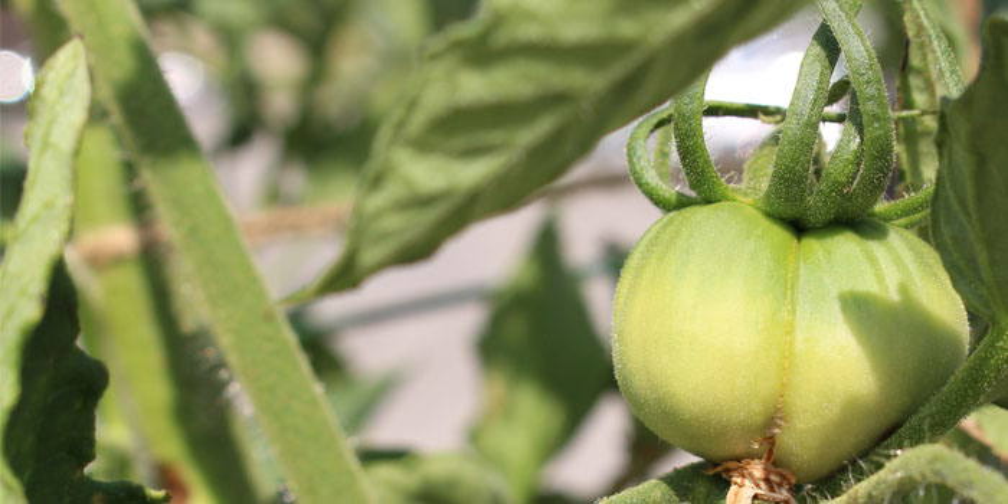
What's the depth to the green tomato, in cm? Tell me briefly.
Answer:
The green tomato sits 28.1 cm from the camera.
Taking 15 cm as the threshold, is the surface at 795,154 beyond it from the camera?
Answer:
yes
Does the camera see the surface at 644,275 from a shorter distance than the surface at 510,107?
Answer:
no
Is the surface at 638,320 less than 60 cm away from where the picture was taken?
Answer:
yes
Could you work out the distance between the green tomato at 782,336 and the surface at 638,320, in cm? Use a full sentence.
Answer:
The direct distance between the green tomato at 782,336 and the surface at 638,320 works out to 2.3 cm.
